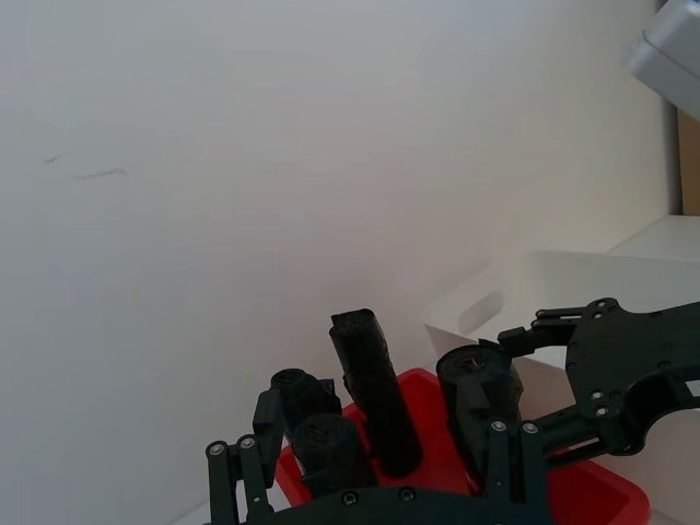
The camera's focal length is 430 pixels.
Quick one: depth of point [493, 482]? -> 13.4 cm
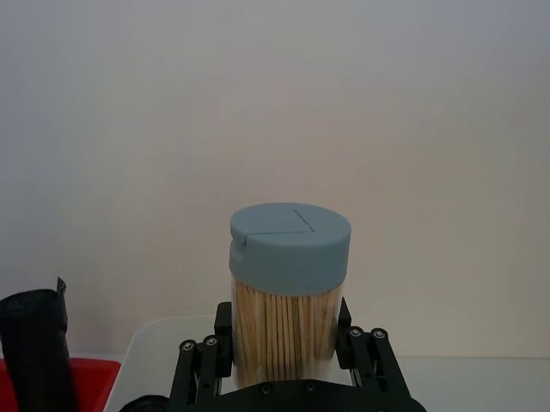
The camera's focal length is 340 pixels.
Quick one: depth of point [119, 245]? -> 40.1 cm
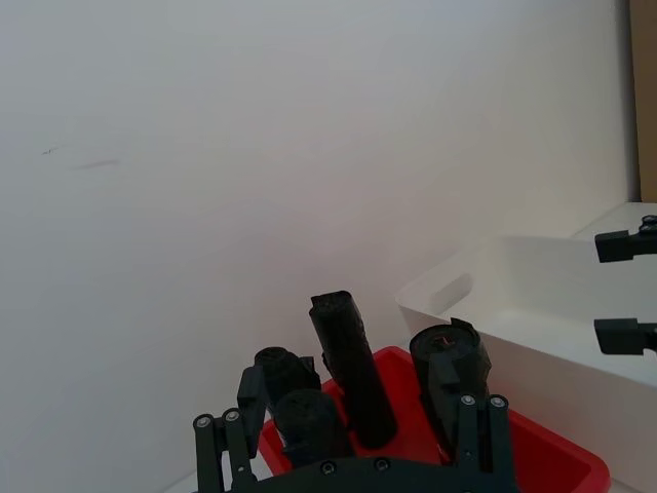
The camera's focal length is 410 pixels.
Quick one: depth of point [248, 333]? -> 46.8 cm
